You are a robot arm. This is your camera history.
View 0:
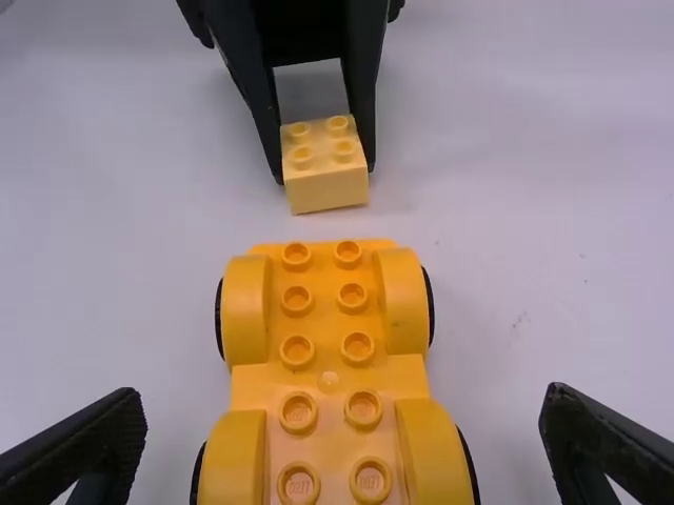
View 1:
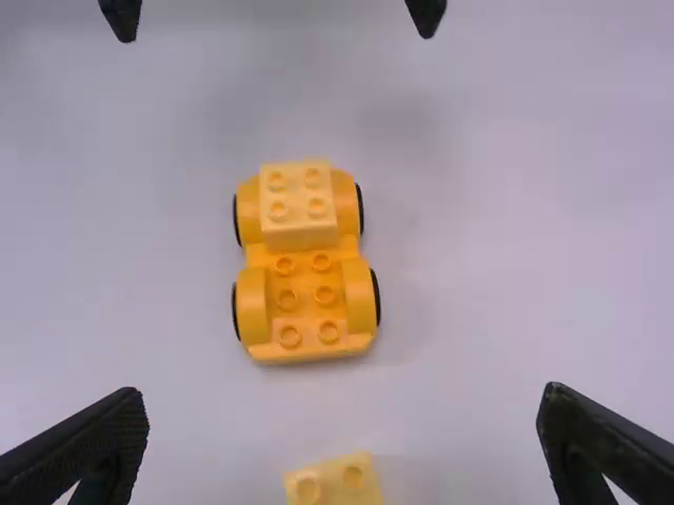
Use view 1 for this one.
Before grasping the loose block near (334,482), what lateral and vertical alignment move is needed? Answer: Left: 0.2 centimeters, then down: 6.3 centimeters
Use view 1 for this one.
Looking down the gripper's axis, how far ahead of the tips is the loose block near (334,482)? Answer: About 2.6 centimeters
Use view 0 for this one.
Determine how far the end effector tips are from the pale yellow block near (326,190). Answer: About 9.1 centimeters
